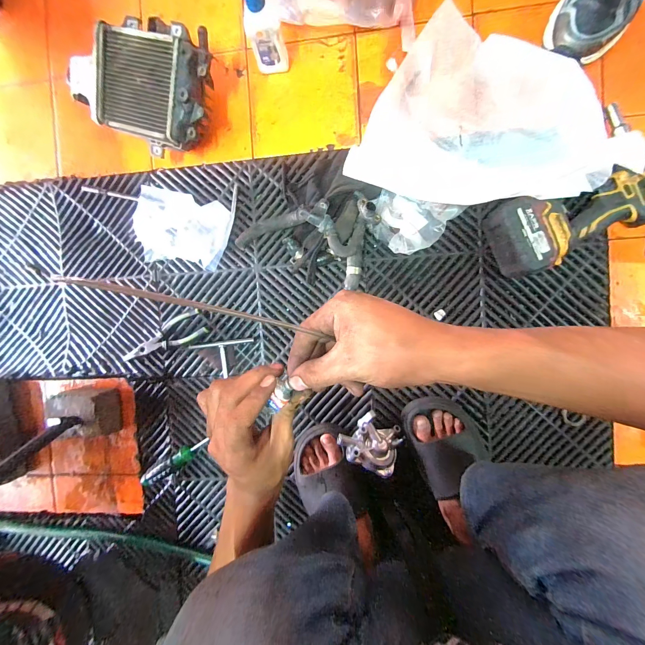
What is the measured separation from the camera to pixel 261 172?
0.54m

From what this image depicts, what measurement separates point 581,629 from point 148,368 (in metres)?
0.65

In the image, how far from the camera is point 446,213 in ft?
1.62

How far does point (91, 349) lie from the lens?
59.0 cm

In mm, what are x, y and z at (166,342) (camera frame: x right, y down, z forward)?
(-301, 39, 563)

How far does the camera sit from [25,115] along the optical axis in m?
0.59

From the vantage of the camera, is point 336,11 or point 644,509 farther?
point 336,11

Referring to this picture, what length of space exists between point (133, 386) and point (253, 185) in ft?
1.51

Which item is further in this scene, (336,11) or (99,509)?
(99,509)

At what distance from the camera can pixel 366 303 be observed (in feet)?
0.69

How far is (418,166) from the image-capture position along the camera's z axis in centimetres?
51.7

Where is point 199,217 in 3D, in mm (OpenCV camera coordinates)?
(-233, -199, 550)

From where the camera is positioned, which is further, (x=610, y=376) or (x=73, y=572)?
(x=73, y=572)

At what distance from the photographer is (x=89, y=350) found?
0.59 metres

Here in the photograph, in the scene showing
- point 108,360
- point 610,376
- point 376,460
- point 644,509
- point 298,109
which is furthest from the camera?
point 108,360

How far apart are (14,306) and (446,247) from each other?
34.86 inches

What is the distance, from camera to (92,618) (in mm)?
601

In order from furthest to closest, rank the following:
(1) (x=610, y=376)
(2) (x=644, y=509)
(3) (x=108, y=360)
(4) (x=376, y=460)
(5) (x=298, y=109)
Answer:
(3) (x=108, y=360)
(5) (x=298, y=109)
(4) (x=376, y=460)
(1) (x=610, y=376)
(2) (x=644, y=509)

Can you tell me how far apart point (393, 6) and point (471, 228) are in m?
0.41

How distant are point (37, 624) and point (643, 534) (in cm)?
88.7

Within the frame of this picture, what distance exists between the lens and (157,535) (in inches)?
23.24

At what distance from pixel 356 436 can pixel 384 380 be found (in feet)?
1.13

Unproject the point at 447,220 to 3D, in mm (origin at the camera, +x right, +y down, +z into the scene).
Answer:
(219, -178, 508)
